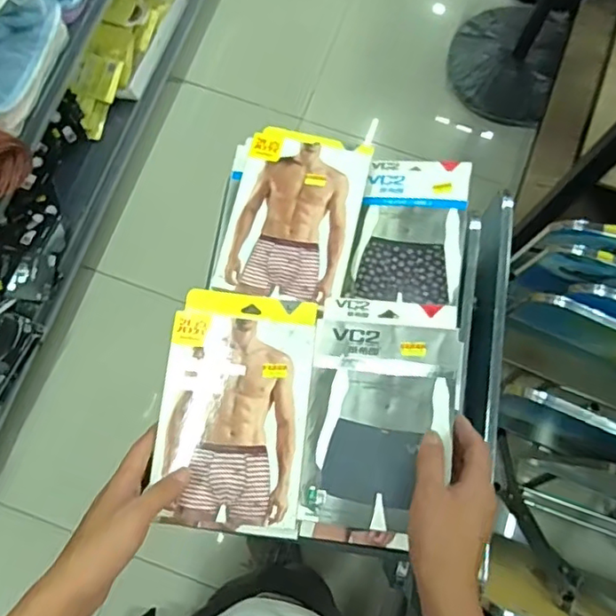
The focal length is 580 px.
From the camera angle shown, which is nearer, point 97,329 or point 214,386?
point 214,386

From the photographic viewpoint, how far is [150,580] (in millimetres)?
1254

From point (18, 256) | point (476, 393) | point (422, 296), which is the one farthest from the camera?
point (18, 256)

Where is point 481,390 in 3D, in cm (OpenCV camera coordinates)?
(25.0, 11.8, 83.4)

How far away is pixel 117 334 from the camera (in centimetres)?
167.6

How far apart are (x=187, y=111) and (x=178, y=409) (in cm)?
174.4

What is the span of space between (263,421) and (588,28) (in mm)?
1521

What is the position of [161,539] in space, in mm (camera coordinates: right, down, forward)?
(-344, 544, 1362)

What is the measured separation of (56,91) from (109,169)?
27.4 cm

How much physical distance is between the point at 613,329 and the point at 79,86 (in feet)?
4.47

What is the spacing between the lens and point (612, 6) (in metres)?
1.47

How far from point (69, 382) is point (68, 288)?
29.7 cm

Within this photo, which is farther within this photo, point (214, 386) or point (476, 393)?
point (476, 393)

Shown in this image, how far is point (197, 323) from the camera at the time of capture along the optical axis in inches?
21.23

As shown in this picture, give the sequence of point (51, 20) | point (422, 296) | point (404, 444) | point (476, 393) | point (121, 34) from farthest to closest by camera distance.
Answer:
point (121, 34) → point (51, 20) → point (476, 393) → point (422, 296) → point (404, 444)

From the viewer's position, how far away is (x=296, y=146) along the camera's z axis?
634 mm

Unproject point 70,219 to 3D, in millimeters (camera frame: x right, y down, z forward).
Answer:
(-600, -223, 1463)

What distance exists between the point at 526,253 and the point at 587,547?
860 mm

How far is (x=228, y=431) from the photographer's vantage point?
1.710 ft

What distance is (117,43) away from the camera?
1506 mm

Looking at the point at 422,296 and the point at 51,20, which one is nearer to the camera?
the point at 422,296

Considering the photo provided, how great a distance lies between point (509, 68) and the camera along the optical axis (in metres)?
1.63

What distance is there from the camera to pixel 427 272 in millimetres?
635
